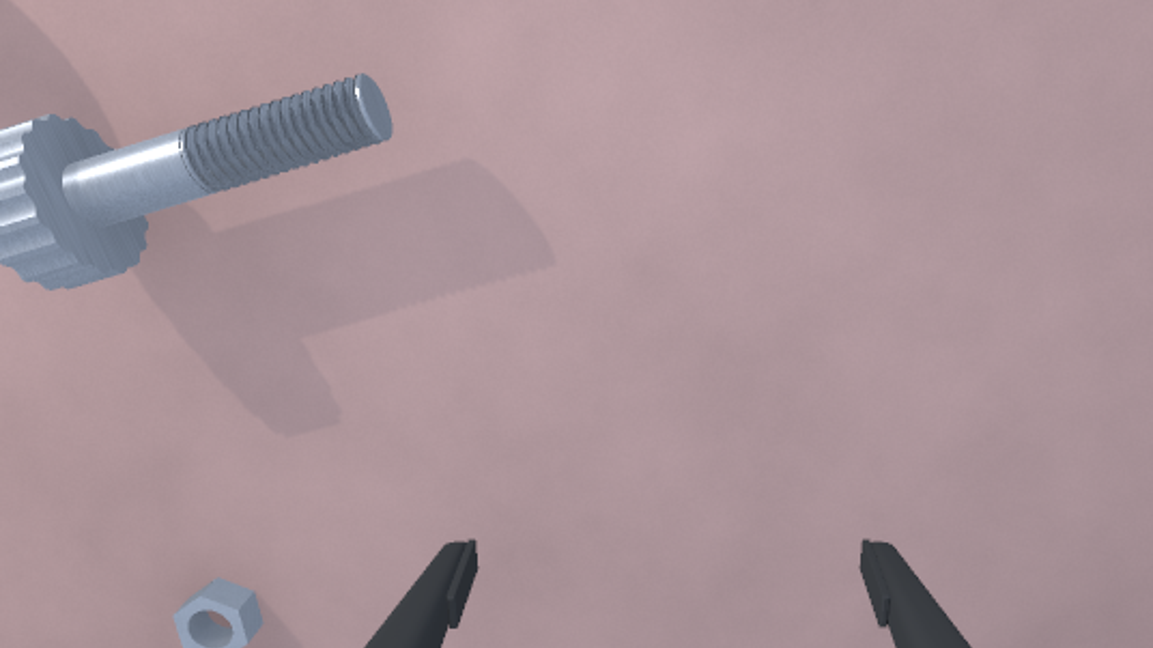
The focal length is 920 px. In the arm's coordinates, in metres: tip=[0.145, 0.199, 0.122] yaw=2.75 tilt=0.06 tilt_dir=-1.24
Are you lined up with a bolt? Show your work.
Bolt: at (93, 196)
Where the gripper would land: (683, 377)
Error right in the picture ≈ -0.133 m
Error up in the picture ≈ 0.050 m
Picture right, in the arm's axes = (cos(yaw), sin(yaw)) = (cos(2.75), sin(2.75)) = (-0.924, 0.382)
Picture up, in the arm's axes = (-sin(yaw), cos(yaw)) = (-0.382, -0.924)
Move = error right * picture right + error up * picture up = -0.133 * (-0.924, 0.382) + 0.050 * (-0.382, -0.924) = (0.104, -0.097) m
Target = tip + move = (0.145, 0.199) + (0.104, -0.097) = (0.249, 0.102) m
Distance to move = sqrt(0.104^2 + (-0.097)^2) = 0.142 m
Lined up (within 0.02 m)? 0.142 >= 0.02, so no
